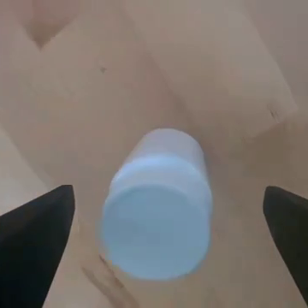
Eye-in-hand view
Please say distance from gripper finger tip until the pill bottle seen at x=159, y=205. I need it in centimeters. Approximately 2.5 cm.
